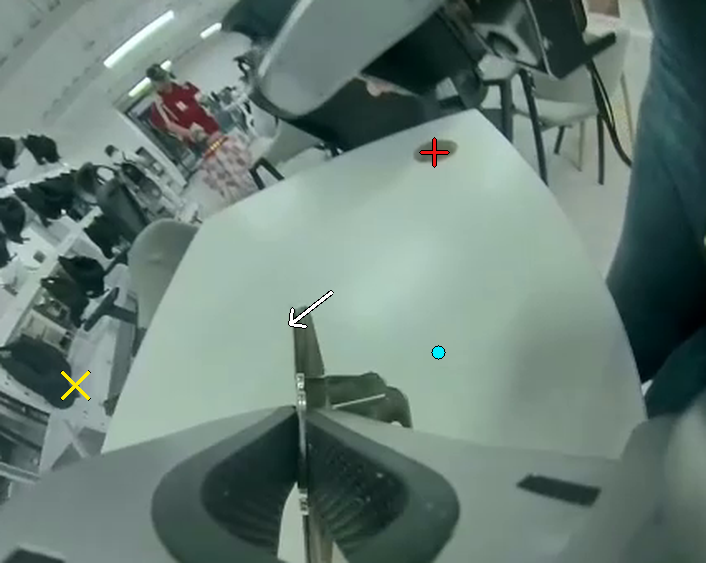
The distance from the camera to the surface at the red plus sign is 0.34 m.
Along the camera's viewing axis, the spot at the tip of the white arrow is 0.27 m out.
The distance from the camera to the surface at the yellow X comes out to 0.42 m.
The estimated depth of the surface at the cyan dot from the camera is 0.20 m.
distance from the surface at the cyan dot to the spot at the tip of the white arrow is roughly 0.16 m
